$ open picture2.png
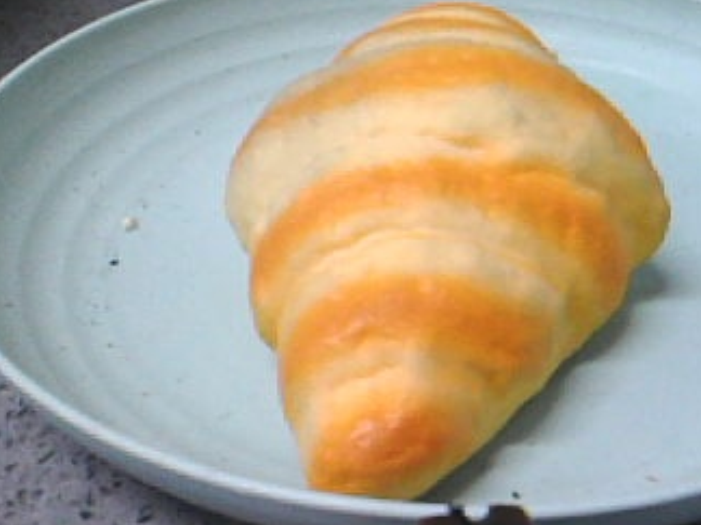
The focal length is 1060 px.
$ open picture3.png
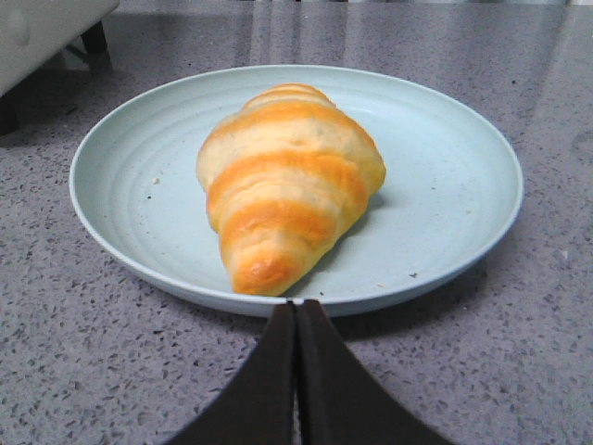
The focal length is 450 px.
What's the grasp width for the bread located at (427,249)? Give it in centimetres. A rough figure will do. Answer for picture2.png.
8 cm
